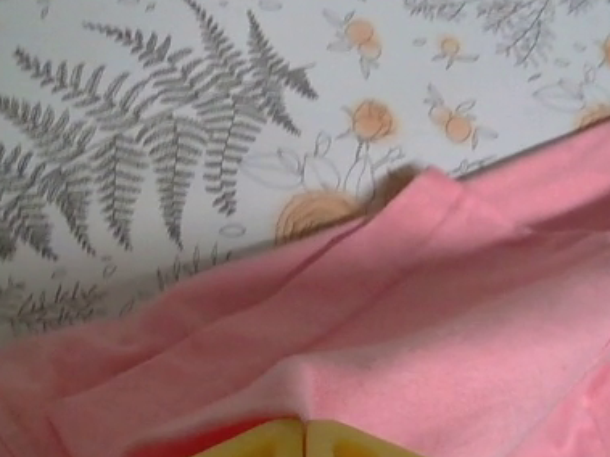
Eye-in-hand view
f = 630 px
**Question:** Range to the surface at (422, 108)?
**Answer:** ~27.2cm.

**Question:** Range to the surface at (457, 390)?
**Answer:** ~14.4cm.

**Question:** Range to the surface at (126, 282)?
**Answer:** ~21.9cm.

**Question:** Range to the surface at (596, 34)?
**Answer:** ~31.0cm.

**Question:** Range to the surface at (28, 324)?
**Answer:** ~20.7cm.

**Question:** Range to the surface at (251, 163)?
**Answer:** ~24.5cm.

